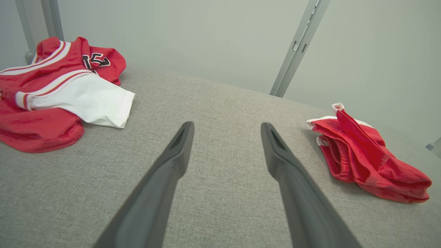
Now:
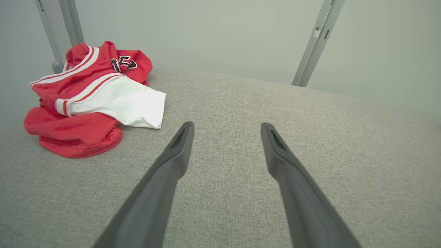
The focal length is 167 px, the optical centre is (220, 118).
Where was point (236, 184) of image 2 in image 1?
[192, 185]
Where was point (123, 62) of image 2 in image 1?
[95, 59]
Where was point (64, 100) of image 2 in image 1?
[25, 94]
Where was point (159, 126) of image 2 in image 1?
[122, 126]
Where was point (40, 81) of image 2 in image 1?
[3, 72]
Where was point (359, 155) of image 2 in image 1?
[314, 163]
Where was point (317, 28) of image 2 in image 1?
[295, 42]
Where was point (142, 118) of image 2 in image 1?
[106, 117]
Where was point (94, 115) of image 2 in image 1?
[55, 111]
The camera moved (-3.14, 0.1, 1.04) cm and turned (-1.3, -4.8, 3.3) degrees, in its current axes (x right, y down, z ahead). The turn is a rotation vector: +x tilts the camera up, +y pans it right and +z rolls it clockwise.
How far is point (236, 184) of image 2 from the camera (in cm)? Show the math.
Same point in image 1: (192, 185)
Lens distortion: small
Without the rotation = (192, 185) rotated by (1.3, 4.8, -3.3) degrees = (210, 181)
Parallax in x = 210 - 236 = -26 px
Pixels from centre = 210 - 220 = -10 px
Depth = (focal length * move right - pixels from centre * move ahead) / parallax = (167 * (-3.14) - (-10) * 1.04) / (-26) = (-524.38 - (-10.4)) / (-26) = -513.98 / (-26) = 19.8 cm
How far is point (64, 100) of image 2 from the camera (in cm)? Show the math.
Same point in image 1: (25, 94)
Lens distortion: too large to triangulate
Depth by eye: about 20.0 cm
